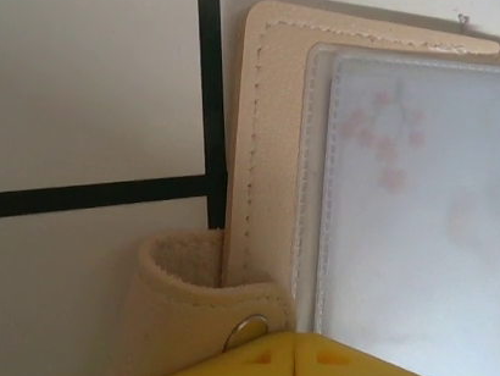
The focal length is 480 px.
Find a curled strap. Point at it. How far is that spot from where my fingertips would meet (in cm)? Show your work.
Where the fingertips would meet: at (295, 355), depth ≈ 9.4 cm
Curled strap: at (175, 305), depth ≈ 7.6 cm
Forward = object depth - fingertip depth = 7.6 - 9.4 = -1.8 cm
Right of the fingertips ≈ -1.9 cm
Down from the fingertips ≈ -1.4 cm
Straight-line distance = √(forward² + right² + down²) = √((-1.8)² + (-1.9)² + (-1.4)²) = 3.0 cm
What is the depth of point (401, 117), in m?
0.10
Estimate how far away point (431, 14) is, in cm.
10.2
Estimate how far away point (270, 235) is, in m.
0.09
